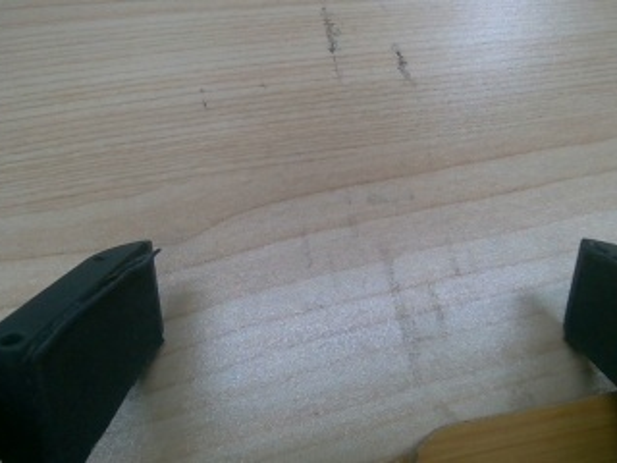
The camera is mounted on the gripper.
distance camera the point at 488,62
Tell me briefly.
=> 5.4 inches from the camera.
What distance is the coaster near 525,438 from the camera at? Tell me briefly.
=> The depth is 3.2 inches.
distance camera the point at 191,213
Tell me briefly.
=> It's about 4.5 inches away.
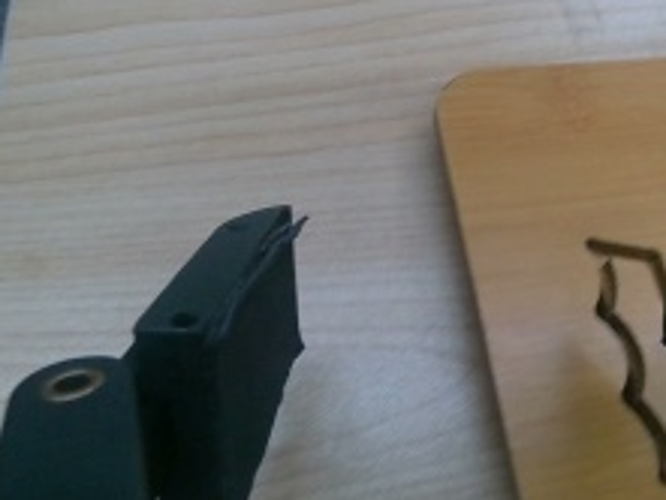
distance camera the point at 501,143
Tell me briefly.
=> 5.7 inches from the camera.
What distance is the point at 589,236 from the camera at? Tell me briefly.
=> The depth is 5.2 inches.
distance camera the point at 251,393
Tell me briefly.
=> It's about 3.2 inches away.
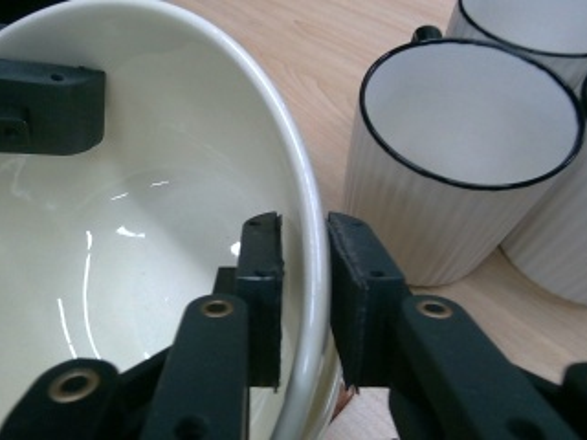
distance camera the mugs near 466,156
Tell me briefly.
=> 8.7 inches from the camera.
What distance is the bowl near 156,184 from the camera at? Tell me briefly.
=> The depth is 6.8 inches.
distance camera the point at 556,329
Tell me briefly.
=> It's about 8.3 inches away.
